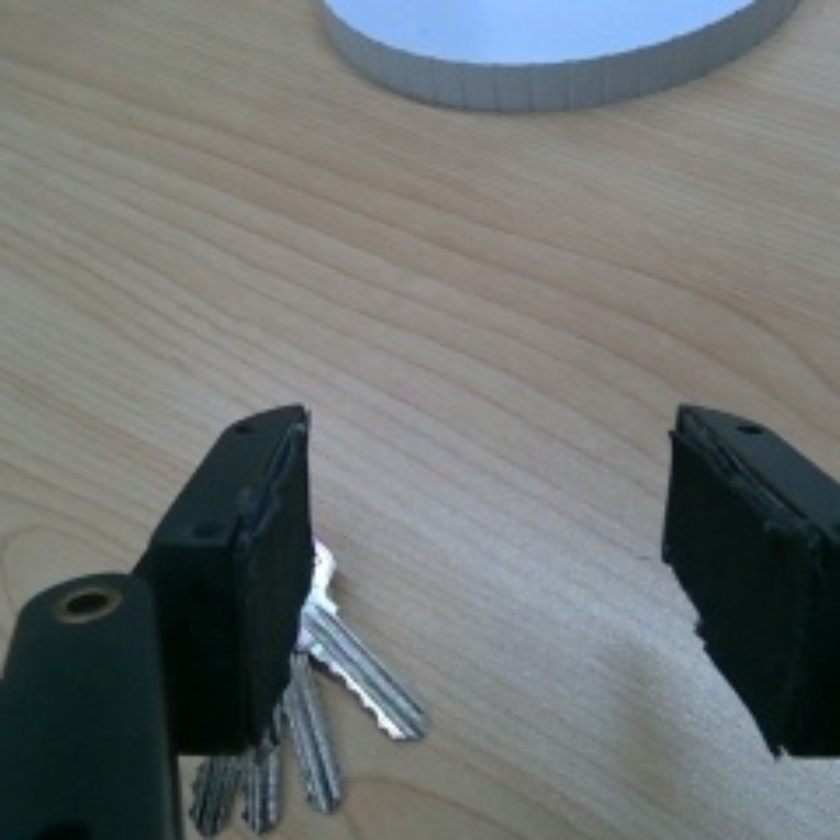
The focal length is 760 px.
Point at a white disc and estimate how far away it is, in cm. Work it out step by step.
Pixel: (467, 54)
Edges: (348, 56), (733, 56)
Size in the image = 733 - 348 = 385 px
Actual size ≈ 11.7 cm
Distance from the camera = focal length * actual size / size in the image = 760 * 11.7 / 385 = 23.1 cm
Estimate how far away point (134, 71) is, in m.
0.271
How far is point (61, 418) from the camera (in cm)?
19.3
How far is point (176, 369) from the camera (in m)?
0.195
